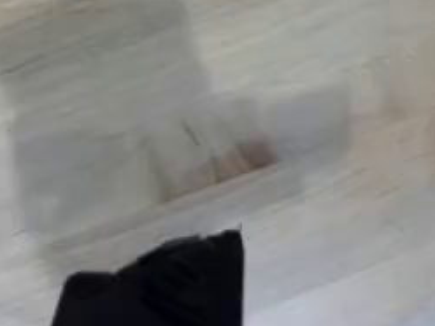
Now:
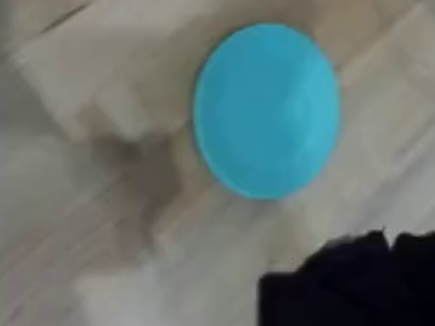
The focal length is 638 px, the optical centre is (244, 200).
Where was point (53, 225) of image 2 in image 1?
[415, 110]
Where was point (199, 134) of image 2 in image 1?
out of view
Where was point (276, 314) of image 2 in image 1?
on the gripper
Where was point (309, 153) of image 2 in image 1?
out of view
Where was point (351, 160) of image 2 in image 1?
out of view
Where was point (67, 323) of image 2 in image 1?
[388, 199]
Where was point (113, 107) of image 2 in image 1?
out of view
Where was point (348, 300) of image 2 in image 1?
on the gripper
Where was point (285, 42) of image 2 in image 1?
out of view
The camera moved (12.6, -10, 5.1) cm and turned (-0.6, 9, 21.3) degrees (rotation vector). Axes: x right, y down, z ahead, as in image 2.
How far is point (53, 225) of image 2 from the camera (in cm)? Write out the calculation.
In image 1: (415, 110)
Lens distortion: small
Without the rotation = (415, 110) rotated by (0.6, -9, -21.3) degrees = (269, 69)
Shift in x = 269 - 53 = 216 px
Pixels from centre = 269 - 244 = 25 px
Depth = (focal length * move right - pixels from centre * move ahead) / shift = (638 * 12.6 - 25 * 5.1) / 216 = (8038.8 - 127.5) / 216 = 7911.3 / 216 = 36.6 cm
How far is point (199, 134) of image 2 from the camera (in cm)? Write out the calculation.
In image 1: out of view, so can't triangulate
Estimated depth: about 40.1 cm
